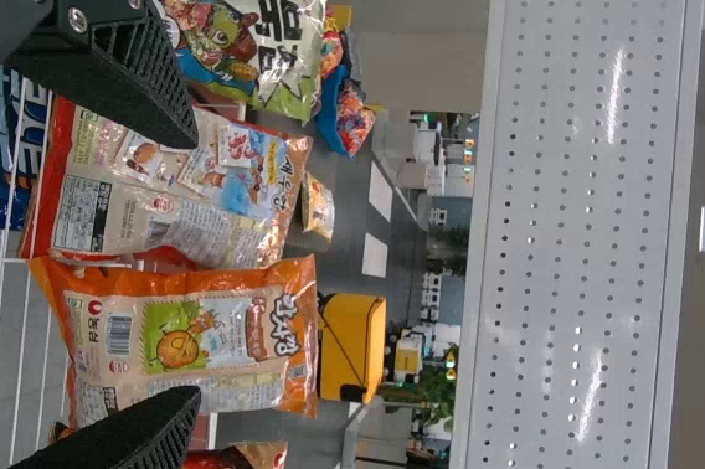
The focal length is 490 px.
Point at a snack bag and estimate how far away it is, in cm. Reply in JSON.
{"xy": [232, 335], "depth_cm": 42.7}
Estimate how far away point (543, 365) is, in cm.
44.3
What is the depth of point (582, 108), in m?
0.448
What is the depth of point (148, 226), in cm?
40.9
